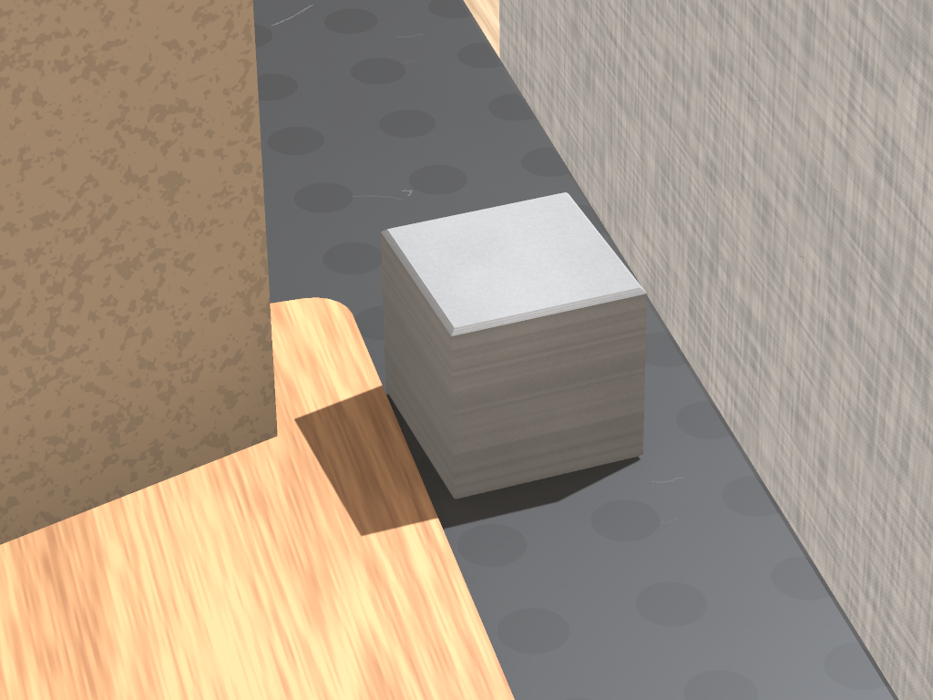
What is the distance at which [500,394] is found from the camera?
25.69 inches

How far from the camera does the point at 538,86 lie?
1.68 metres

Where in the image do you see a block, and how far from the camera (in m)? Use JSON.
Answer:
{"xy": [514, 344], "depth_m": 0.647}

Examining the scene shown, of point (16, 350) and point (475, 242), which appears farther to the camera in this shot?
point (475, 242)

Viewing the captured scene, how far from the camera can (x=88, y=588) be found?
63.6 centimetres

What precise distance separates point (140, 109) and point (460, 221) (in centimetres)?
8.9

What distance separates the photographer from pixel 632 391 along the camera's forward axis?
2.183ft

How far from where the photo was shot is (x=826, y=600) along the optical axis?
0.64 metres

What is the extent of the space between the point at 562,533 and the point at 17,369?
0.12 m

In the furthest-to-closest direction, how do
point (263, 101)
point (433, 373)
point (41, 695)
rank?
1. point (263, 101)
2. point (433, 373)
3. point (41, 695)

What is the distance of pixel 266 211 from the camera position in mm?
765

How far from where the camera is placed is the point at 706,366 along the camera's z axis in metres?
1.47

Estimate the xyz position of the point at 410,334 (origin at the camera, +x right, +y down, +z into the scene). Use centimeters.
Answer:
(-1.2, -0.3, 66.9)

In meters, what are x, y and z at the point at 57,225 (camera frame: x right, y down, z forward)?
(-0.083, -0.025, 0.618)

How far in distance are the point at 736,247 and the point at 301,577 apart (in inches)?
30.54

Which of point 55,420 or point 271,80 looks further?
point 271,80

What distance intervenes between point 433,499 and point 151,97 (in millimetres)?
112

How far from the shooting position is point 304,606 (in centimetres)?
63.0
